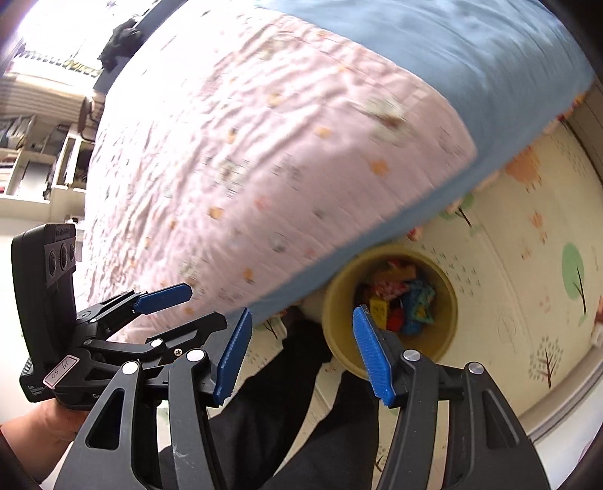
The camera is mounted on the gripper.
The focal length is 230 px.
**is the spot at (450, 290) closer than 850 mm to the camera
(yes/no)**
Yes.

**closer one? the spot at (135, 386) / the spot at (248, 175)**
spot at (135, 386)

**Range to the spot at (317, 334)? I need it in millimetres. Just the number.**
761

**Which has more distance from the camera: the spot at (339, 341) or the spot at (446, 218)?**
spot at (446, 218)

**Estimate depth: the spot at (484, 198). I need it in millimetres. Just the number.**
534

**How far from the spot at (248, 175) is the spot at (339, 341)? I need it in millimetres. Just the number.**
397

